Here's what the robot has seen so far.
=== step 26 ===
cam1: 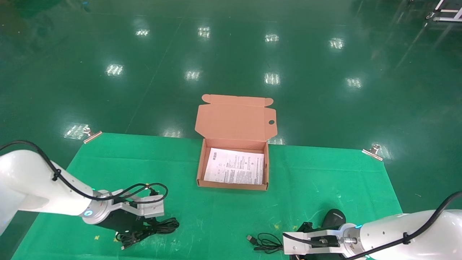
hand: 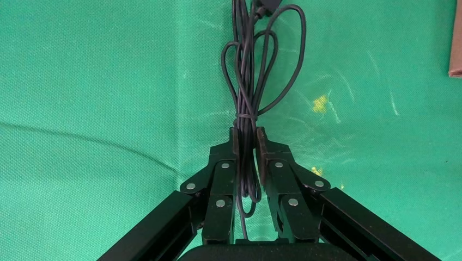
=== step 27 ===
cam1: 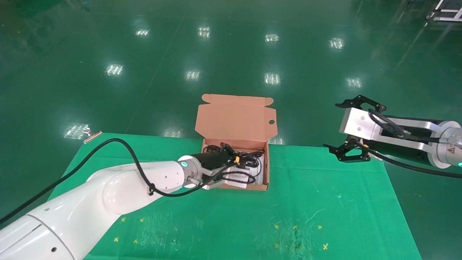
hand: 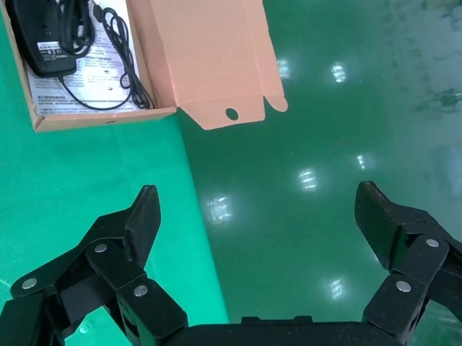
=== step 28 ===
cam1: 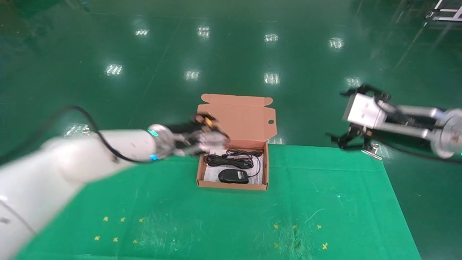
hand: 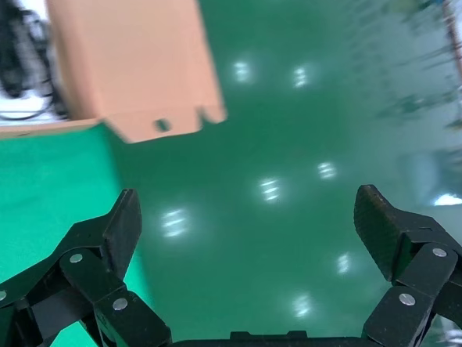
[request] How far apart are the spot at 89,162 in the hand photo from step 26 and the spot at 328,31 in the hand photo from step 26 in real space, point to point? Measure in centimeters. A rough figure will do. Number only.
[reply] 20
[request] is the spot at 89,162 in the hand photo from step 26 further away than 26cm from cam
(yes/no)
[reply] no
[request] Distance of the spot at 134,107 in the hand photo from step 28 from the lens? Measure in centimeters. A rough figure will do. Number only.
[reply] 49
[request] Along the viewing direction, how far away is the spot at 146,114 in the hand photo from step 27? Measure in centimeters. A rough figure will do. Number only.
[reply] 42
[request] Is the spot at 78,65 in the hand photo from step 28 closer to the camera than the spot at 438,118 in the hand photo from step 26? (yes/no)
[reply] no
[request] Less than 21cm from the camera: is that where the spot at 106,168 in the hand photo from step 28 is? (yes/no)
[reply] no
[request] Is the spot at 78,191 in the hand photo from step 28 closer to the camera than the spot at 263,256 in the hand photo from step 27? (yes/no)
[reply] yes
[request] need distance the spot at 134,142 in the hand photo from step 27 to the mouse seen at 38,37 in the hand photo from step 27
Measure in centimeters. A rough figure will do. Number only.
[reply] 17
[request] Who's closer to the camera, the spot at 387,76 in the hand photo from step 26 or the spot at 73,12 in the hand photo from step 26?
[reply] spot at 73,12 in the hand photo from step 26
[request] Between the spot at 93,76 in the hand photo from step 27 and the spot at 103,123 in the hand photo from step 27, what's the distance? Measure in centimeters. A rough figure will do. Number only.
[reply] 7
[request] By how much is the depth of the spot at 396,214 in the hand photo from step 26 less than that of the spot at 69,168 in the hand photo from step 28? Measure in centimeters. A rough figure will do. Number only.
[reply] 25
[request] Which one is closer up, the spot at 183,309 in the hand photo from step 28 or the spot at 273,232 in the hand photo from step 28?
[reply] spot at 183,309 in the hand photo from step 28
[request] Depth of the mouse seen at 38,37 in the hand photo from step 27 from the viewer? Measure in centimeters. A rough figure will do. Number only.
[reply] 39
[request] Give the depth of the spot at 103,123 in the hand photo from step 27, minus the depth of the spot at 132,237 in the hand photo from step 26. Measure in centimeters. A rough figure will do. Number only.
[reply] 35
